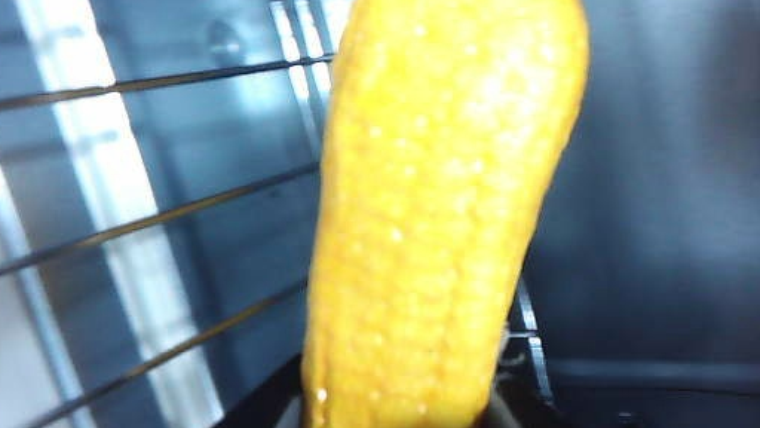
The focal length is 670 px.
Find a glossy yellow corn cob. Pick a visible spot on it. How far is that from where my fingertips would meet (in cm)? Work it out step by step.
Where the fingertips would meet: pixel (392, 372), depth ≈ 13.4 cm
Glossy yellow corn cob: pixel (462, 58), depth ≈ 8.9 cm
Forward = object depth - fingertip depth = 8.9 - 13.4 = -4.5 cm
Right of the fingertips ≈ 0.9 cm
Down from the fingertips ≈ -5.0 cm
Distance = sqrt(forward^2 + right^2 + down^2) = sqrt((-4.5)^2 + 0.9^2 + (-5.0)^2) = 6.8 cm
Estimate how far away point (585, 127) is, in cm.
26.8
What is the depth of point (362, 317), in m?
0.100
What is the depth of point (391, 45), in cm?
9.0
